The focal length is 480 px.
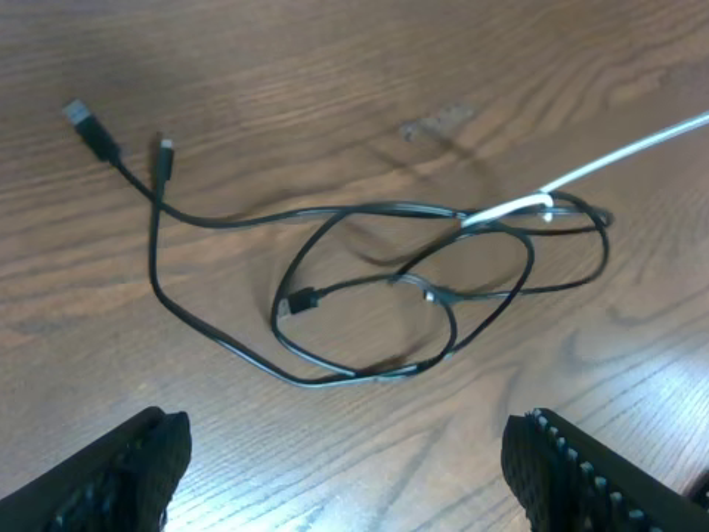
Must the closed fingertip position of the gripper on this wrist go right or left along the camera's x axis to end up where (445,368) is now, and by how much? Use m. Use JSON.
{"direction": "right", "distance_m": 0.075}

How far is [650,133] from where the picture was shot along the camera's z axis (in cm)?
54.1

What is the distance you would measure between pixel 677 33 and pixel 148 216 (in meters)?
0.657

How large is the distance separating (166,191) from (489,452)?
319 mm

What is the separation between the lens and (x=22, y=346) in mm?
275

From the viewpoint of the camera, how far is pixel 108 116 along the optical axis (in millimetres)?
315

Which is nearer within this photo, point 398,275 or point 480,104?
point 398,275

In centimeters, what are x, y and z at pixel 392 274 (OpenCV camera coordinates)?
(3.0, 0.6, 38.0)

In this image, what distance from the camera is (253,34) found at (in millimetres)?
366

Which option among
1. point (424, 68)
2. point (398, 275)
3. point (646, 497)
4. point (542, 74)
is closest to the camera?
point (646, 497)

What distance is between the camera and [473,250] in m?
0.416

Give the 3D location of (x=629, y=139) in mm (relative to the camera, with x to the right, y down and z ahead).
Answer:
(301, -138, 524)

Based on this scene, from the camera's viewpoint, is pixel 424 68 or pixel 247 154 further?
pixel 424 68

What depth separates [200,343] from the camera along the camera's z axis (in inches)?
12.40

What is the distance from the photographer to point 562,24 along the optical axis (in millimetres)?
511

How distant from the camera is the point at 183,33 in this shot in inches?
13.54

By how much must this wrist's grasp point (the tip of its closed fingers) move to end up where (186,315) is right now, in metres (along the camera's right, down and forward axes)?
(-0.108, -0.001, 0.219)

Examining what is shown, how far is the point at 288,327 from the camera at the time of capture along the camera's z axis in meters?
0.340

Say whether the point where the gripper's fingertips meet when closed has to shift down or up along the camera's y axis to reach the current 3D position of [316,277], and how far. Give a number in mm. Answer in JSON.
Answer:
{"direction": "up", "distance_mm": 26}

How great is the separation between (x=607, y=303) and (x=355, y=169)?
0.286 m

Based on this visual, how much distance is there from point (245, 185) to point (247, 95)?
0.070 m

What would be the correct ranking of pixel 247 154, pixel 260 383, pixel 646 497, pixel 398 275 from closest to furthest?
pixel 646 497, pixel 260 383, pixel 247 154, pixel 398 275

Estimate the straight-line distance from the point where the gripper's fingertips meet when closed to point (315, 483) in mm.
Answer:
264

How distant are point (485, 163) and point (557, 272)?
0.123 m

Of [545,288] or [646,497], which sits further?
[545,288]

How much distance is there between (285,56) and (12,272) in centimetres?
24.3

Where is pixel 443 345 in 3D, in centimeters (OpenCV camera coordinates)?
(7.2, 6.4, 38.9)
